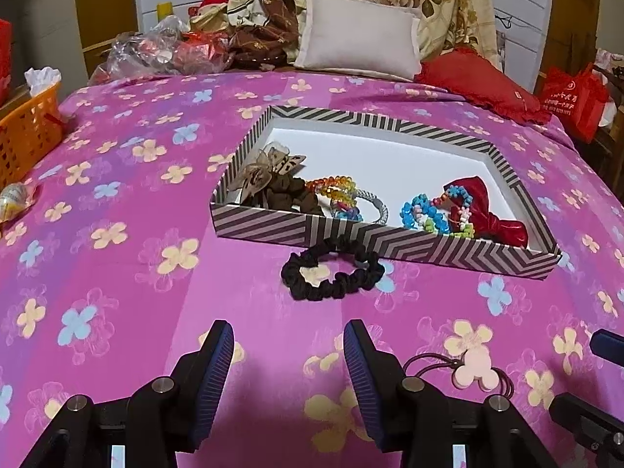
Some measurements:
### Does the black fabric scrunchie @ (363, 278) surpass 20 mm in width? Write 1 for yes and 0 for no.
1

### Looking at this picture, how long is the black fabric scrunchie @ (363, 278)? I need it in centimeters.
About 7.3 cm.

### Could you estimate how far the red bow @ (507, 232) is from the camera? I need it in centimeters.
I'd say 23.4 cm.

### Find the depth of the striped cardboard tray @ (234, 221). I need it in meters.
It's about 0.234 m away.

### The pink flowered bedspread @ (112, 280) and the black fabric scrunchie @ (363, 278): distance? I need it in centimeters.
Close to 20.3 cm.

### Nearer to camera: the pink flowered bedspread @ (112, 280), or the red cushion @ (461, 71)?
The pink flowered bedspread is nearer.

